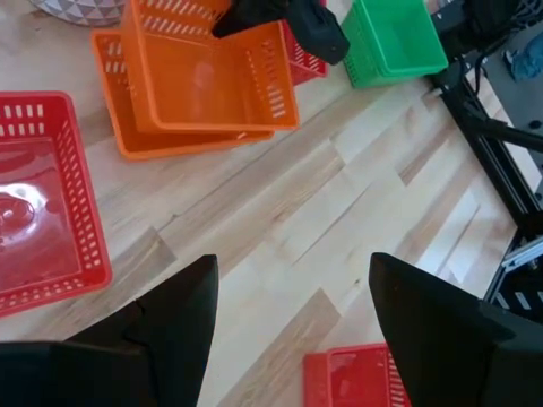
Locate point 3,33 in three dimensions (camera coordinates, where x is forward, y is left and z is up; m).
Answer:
(0.314, 0.236, 0.150)

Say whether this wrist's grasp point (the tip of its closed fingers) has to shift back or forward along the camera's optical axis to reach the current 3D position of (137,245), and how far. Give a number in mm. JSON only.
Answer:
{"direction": "forward", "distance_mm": 226}

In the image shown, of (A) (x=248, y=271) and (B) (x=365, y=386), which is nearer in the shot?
(A) (x=248, y=271)

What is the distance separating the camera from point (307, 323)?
416 mm

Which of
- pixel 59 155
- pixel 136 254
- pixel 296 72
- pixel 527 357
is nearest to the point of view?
pixel 527 357

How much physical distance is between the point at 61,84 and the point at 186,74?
11.6 centimetres

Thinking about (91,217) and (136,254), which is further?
(136,254)

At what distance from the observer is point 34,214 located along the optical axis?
11.58 inches

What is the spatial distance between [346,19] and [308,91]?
0.125m

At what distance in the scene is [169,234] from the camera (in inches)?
13.92

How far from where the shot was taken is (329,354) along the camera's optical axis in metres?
0.376

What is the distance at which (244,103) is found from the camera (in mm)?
411

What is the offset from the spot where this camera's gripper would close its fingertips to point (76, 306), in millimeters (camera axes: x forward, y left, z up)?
(188, 170, -66)

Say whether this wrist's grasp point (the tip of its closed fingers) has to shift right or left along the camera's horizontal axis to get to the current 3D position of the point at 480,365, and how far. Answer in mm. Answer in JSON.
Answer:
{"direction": "right", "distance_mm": 28}

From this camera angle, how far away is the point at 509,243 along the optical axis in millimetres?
699

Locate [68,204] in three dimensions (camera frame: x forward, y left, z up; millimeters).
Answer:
(306, 173, 0)

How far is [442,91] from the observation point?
669mm

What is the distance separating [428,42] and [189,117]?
431mm

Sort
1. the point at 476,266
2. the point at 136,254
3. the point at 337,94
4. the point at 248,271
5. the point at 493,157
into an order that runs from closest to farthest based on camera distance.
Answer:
the point at 136,254, the point at 248,271, the point at 337,94, the point at 476,266, the point at 493,157

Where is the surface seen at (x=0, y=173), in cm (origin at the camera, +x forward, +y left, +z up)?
(28.7, 22.0, 2.4)

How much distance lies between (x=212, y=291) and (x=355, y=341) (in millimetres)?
400

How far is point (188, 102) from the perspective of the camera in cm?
37.2

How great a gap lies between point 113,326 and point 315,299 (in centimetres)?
38.5

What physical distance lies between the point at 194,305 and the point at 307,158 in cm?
40.6

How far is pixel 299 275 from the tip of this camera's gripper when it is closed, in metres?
0.323

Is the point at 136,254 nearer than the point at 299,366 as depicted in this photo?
Yes

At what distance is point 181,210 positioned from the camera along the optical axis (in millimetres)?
366
